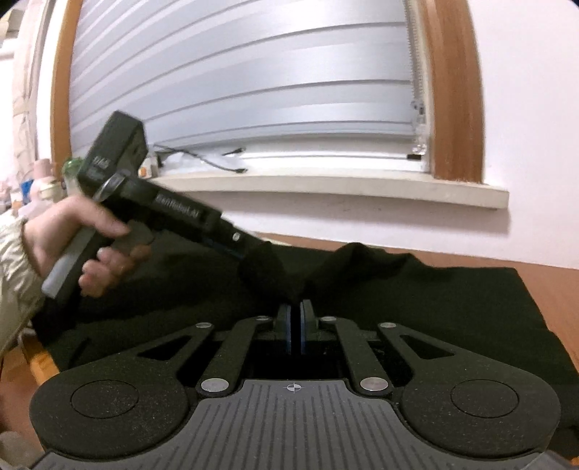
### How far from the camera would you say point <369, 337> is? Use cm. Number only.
8.6

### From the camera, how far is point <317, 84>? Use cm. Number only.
43.0

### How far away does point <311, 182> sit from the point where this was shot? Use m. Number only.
0.382

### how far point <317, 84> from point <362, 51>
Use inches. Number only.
4.1

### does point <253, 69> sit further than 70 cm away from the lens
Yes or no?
No.

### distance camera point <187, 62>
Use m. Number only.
0.511

